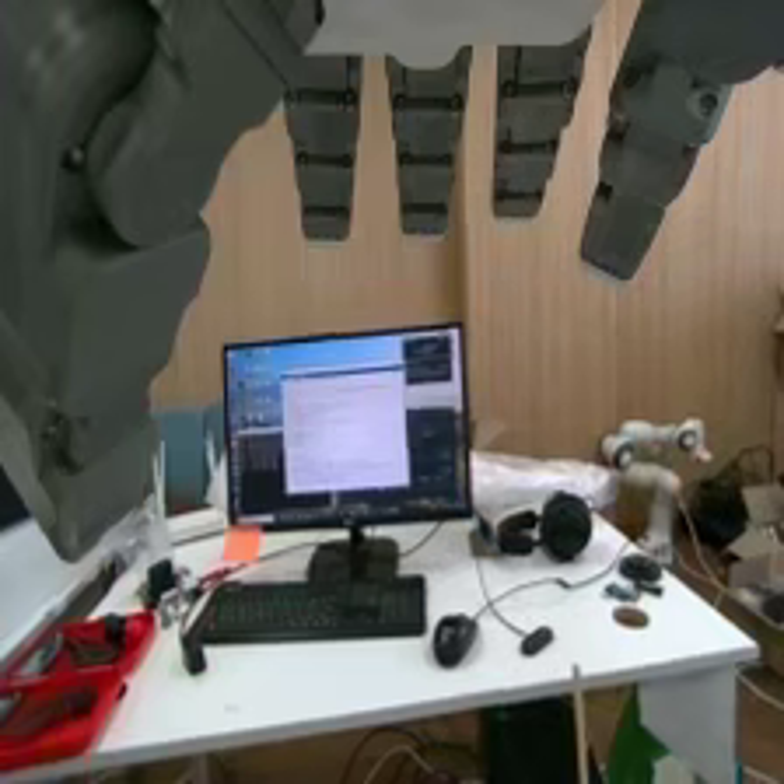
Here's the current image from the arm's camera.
Input: The monitor vs the white desk, which is nearer the lens?
(a) the monitor
(b) the white desk
Output: b
Input: What would a ruler say the monitor is, lengthwise?
(a) 90 cm
(b) 53 cm
(c) 154 cm
(d) 31 cm
Output: b
